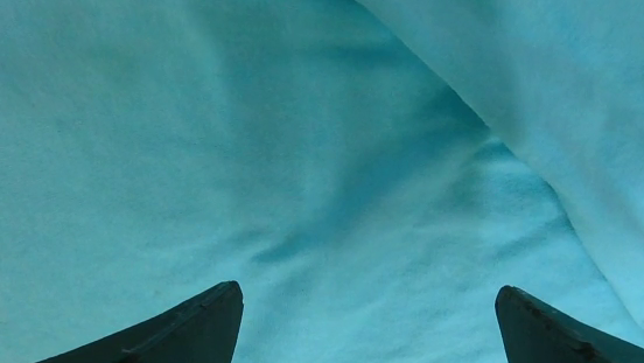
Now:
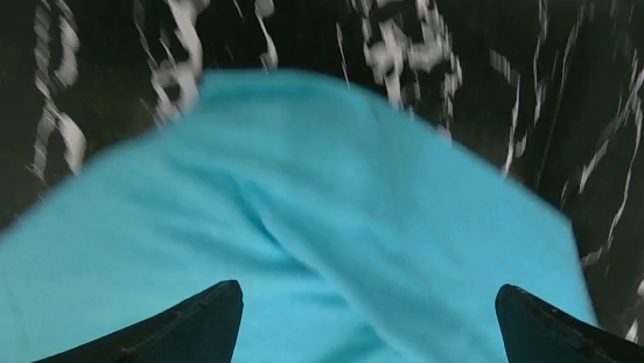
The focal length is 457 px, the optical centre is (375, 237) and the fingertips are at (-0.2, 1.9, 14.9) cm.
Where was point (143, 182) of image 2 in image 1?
out of view
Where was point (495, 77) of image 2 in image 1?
out of view
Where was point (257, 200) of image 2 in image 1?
out of view
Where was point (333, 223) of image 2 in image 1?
out of view
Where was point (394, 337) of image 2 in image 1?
[490, 115]
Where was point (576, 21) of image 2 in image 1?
out of view
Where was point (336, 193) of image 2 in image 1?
out of view
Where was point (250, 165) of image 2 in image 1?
out of view
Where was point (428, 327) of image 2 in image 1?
[545, 95]
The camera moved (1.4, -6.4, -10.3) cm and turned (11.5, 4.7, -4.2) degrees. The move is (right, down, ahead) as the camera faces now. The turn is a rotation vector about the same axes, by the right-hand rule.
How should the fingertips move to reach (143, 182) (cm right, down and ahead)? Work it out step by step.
Match in image 1: out of view, so can't triangulate
Depth ≈ 21.9 cm
Right of the camera = (x − centre x) × depth / focal length = (143 − 375) × 21.9 / 457 = -11.1 cm
Down from the camera = (y − centre y) × depth / focal length = (182 − 237) × 21.9 / 457 = -2.6 cm
Offset = (right, down, depth) − fingertips = (-11.1, -2.6, 21.9) − (-0.2, 1.9, 14.9) = (-10.9, -4.5, 7.0) cm
Between the fingers? no
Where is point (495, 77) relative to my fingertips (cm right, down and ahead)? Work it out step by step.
Match in image 1: out of view, so can't triangulate
Depth ≈ 23.8 cm
Right of the camera = (x − centre x) × depth / focal length = (495 − 375) × 23.8 / 457 = 6.2 cm
Down from the camera = (y − centre y) × depth / focal length = (77 − 237) × 23.8 / 457 = -8.3 cm
Offset = (right, down, depth) − fingertips = (6.2, -8.3, 23.8) − (-0.2, 1.9, 14.9) = (6.4, -10.2, 8.9) cm
Between the fingers? no
